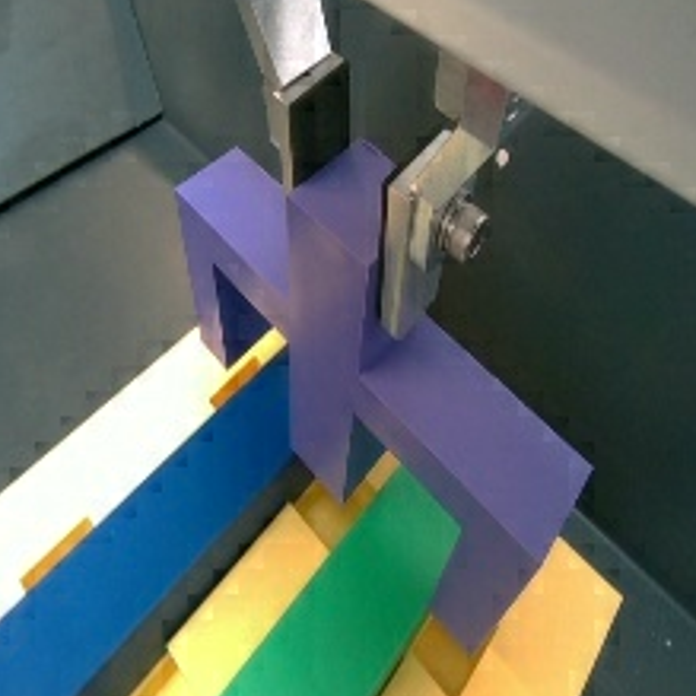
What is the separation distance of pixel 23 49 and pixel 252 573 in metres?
0.40

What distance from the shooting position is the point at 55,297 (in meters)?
0.36

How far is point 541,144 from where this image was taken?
0.854 ft

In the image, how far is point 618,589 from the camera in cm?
27.8

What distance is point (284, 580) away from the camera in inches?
8.41

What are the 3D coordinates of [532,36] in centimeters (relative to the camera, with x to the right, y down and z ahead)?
(2.5, -3.1, 6.7)

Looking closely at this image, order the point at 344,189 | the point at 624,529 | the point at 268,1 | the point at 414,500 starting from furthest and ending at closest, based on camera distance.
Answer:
1. the point at 624,529
2. the point at 414,500
3. the point at 344,189
4. the point at 268,1

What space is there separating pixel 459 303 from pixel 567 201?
8.2 cm

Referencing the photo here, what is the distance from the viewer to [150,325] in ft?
1.14

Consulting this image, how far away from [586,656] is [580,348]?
0.403 ft

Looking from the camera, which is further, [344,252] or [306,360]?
[306,360]

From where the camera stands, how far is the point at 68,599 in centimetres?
17.8

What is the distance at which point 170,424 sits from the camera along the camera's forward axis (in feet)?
0.82

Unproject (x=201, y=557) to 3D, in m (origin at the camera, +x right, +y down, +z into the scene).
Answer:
(-0.058, 0.063, 0.193)

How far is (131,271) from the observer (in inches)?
14.67

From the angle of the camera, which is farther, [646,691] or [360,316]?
[646,691]

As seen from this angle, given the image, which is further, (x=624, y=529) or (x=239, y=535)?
(x=624, y=529)

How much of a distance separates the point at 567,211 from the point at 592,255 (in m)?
0.02

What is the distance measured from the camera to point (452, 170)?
0.11m

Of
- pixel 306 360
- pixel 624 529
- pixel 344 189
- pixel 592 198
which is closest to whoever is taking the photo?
pixel 344 189

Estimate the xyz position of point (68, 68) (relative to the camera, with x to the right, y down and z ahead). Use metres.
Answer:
(-0.244, -0.183, 0.426)

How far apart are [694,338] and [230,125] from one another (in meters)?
0.34

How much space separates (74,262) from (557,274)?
34.0 cm
